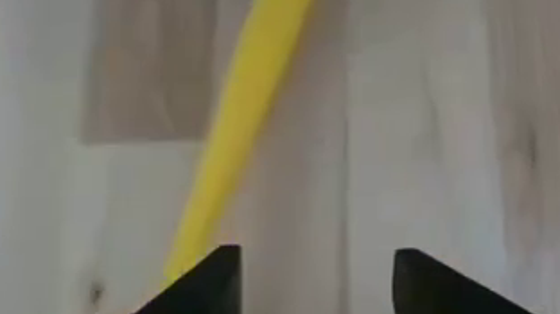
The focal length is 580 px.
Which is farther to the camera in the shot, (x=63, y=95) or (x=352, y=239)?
(x=63, y=95)

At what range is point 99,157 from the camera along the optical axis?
0.631 feet

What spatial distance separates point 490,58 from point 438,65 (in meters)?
0.016

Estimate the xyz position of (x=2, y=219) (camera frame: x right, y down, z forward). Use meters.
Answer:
(-0.092, 0.021, 0.191)

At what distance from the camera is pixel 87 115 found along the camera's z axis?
198 mm

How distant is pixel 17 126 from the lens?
20.1 centimetres

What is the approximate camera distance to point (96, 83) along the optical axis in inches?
7.92

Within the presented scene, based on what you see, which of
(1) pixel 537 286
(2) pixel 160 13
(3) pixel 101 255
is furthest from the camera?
(2) pixel 160 13

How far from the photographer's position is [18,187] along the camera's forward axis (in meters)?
0.194

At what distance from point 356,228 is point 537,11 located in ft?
0.291

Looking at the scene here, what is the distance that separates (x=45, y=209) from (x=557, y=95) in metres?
0.164

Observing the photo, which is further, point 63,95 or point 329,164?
point 63,95

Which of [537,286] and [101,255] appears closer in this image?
[537,286]

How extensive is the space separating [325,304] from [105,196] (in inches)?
3.09

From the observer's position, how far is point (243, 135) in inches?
7.22

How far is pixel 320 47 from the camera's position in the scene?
0.192 m

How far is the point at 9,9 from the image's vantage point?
217mm

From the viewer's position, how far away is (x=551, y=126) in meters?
0.172

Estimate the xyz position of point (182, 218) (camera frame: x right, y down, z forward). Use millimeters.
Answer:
(-31, 19, 181)

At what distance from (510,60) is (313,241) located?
0.269ft

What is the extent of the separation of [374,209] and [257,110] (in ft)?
0.156

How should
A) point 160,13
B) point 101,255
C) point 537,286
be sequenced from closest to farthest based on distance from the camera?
point 537,286 < point 101,255 < point 160,13

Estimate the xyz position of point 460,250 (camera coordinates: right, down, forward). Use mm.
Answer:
(51, 26, 166)
